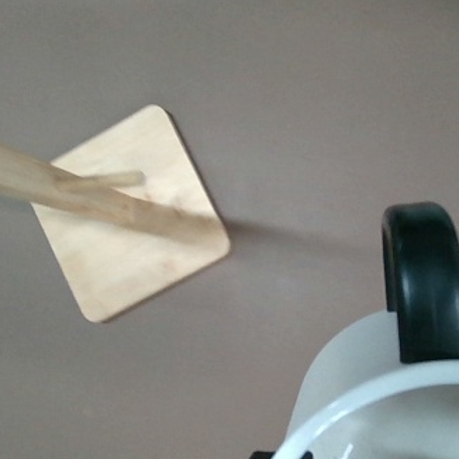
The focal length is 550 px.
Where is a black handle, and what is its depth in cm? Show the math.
Pixel: (421, 249)
Edge pixels: (418, 203), (431, 359)
Size in the image = sqrt((431 - 418)**2 + (359 - 203)**2) = 157 px
Real size ~ 4.0 cm
Depth = focal length * real size / size in the image = 550 * 4.0 / 157 = 14.0 cm
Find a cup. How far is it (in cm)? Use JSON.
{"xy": [434, 428], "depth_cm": 20.0}
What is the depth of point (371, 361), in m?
0.142
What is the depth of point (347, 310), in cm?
50.2
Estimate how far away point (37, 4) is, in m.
0.541
